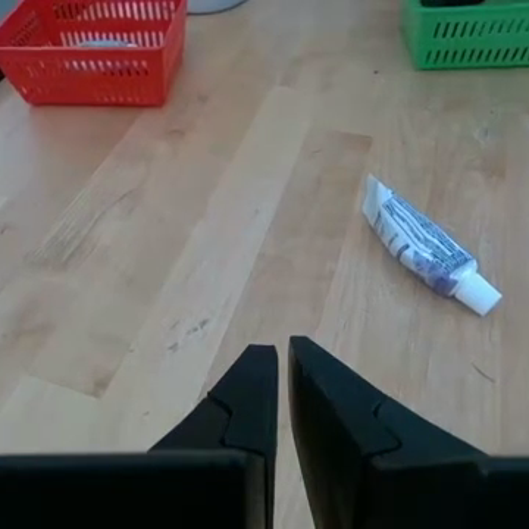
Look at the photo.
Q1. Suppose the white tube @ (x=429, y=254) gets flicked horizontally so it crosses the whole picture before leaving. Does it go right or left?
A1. Left.

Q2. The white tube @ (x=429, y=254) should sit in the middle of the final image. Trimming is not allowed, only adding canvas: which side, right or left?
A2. Right.

